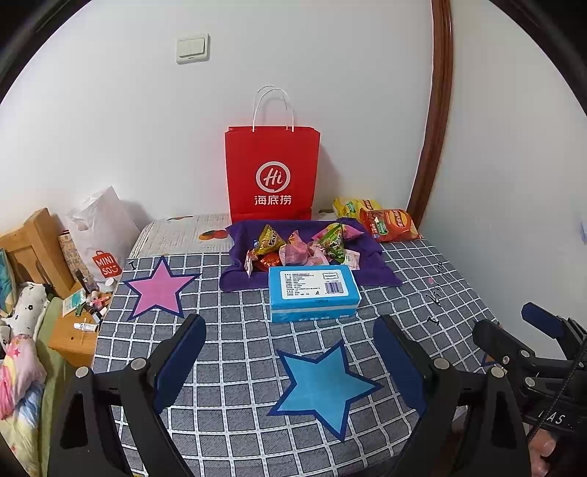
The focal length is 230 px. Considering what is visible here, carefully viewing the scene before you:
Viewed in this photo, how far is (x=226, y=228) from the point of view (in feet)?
1.853

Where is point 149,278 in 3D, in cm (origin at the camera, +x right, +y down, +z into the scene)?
(-31.6, 5.3, 43.7)

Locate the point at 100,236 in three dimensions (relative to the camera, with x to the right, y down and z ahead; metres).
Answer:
(-0.528, -0.051, 0.462)

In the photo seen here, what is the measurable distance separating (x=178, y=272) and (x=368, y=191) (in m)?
0.663

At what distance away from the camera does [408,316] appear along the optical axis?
40.3 centimetres

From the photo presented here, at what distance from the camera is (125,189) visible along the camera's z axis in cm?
55.0

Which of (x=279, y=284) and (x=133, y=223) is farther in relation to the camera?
(x=133, y=223)

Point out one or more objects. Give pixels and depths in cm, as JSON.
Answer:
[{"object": "blue box", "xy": [312, 290], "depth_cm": 37.5}, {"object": "red paper bag", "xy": [272, 176], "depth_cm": 52.7}, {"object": "checked tablecloth", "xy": [228, 352], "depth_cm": 32.7}]

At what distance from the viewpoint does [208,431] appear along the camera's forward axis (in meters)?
0.219

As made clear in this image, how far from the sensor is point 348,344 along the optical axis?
0.355 metres

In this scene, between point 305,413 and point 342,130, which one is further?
point 342,130

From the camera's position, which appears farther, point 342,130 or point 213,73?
point 342,130

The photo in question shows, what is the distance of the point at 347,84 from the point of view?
0.500m

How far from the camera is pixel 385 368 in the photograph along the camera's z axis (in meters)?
0.311

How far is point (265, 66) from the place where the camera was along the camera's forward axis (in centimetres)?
43.6

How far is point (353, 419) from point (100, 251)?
0.731 metres

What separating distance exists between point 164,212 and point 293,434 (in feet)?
2.249

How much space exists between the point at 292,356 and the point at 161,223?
1.833 ft
